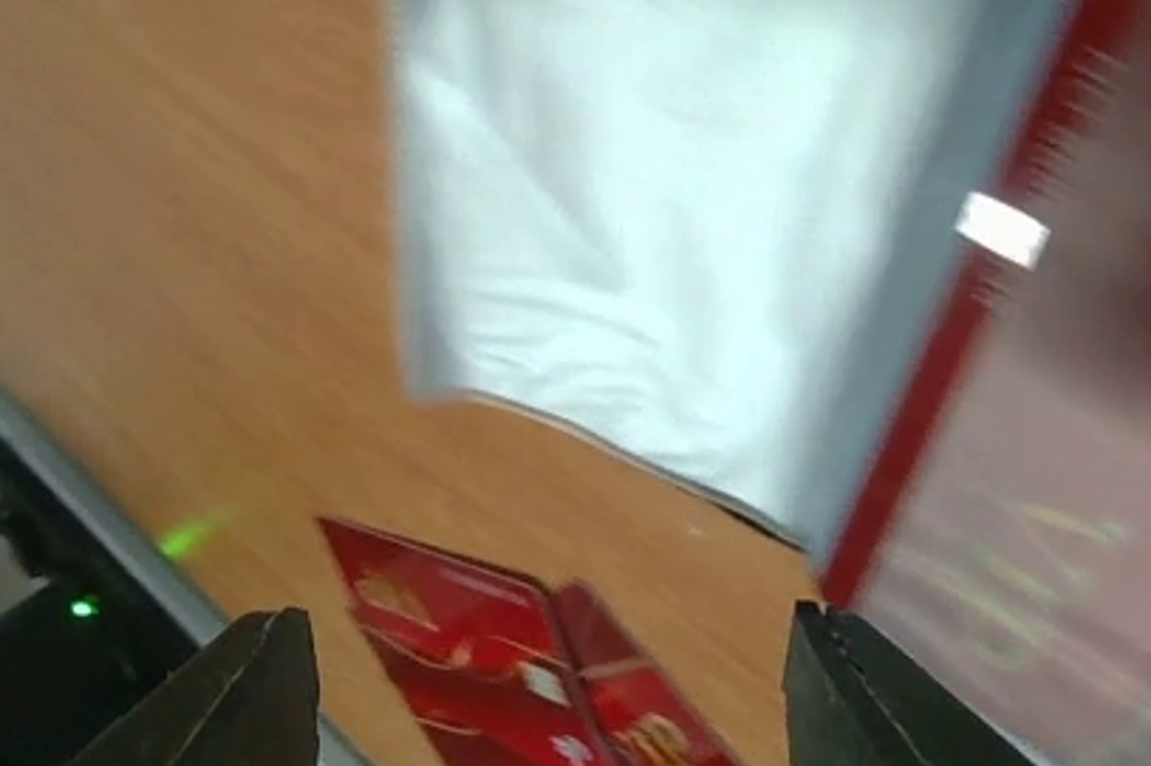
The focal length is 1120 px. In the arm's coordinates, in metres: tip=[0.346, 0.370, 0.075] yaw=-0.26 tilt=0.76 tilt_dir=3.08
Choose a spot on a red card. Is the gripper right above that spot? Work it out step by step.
Red card: at (654, 727)
Where the gripper would land: (844, 404)
Offset right in the picture ≈ -0.032 m
Offset up in the picture ≈ -0.110 m
Picture right, in the arm's axes = (cos(yaw), sin(yaw)) = (cos(-0.26), sin(-0.26)) = (0.966, -0.257)
Picture up, in the arm's axes = (-sin(yaw), cos(yaw)) = (0.257, 0.966)
Move = offset right · picture right + offset up · picture up = -0.032 · (0.966, -0.257) + (-0.110) · (0.257, 0.966) = (-0.059, -0.098) m
Goal = tip + move = (0.346, 0.370) + (-0.059, -0.098) = (0.287, 0.272) m
Distance to move = √((-0.059)² + (-0.098)²) = 0.114 m
Lined up (within 0.02 m)? 0.114 ≥ 0.02, so no
